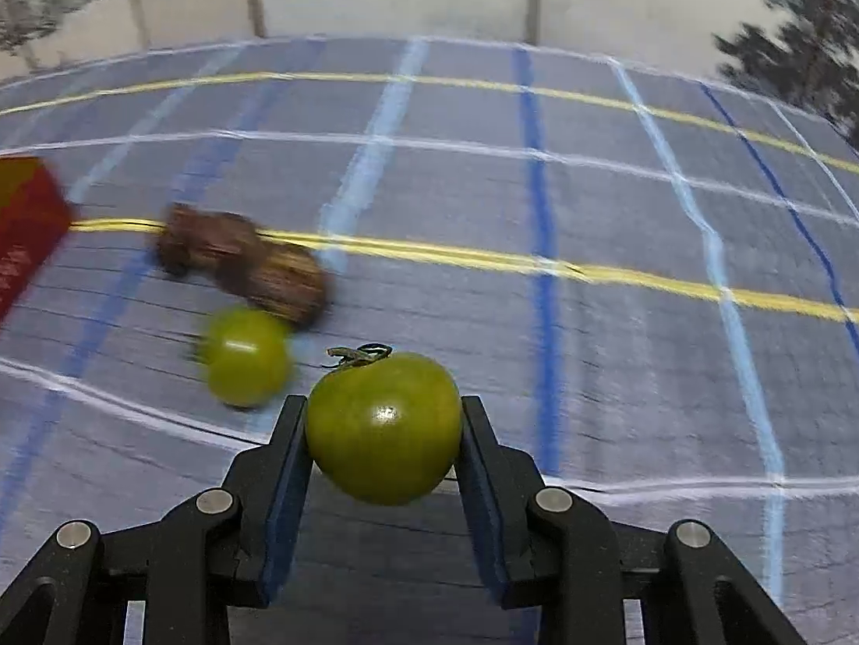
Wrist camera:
> How wide is the green tomato at column 383, row 427 where the fingers would close on it (inches)? Number only.
1.4
> When you look at this picture and think about how far things are from the camera, which would you say is nearer, the checked cloth at column 619, row 195 or the green tomato at column 383, row 427?
green tomato
